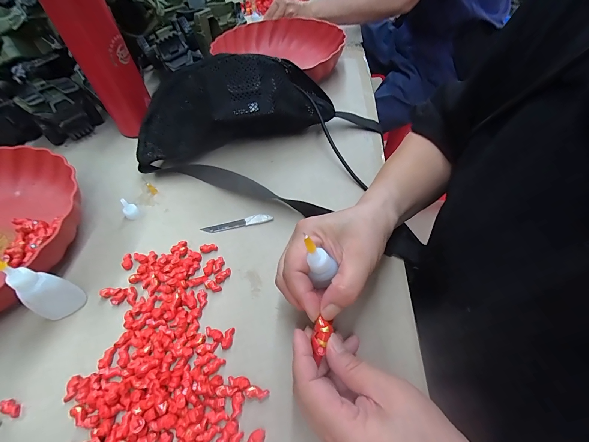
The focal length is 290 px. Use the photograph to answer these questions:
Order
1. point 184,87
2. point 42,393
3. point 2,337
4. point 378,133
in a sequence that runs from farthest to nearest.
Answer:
1. point 378,133
2. point 184,87
3. point 2,337
4. point 42,393

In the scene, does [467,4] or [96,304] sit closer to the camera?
[96,304]

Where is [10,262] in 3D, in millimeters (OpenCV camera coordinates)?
(-301, 44, 308)

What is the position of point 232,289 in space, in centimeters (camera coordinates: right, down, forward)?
(-6.1, 6.8, 28.9)

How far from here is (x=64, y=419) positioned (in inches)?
8.84

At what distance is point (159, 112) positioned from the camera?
360mm

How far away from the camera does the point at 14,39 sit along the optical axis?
401mm

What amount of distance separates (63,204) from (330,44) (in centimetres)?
54.4

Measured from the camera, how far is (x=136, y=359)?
0.804ft

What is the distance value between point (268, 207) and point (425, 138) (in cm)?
19.6

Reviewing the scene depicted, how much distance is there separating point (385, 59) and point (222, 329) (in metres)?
1.13

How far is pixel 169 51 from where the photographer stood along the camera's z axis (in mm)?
428

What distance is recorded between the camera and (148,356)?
9.73 inches

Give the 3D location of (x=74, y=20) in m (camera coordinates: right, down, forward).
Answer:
(-0.266, -0.242, 0.351)

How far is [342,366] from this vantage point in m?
0.20

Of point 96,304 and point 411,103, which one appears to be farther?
point 411,103

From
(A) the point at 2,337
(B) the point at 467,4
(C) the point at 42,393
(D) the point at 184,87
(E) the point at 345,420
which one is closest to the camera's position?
(E) the point at 345,420

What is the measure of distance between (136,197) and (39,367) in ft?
0.65

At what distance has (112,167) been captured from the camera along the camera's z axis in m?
0.40

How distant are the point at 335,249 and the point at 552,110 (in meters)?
0.16

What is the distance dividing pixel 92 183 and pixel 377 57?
103.3 cm

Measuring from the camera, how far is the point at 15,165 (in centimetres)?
37.6
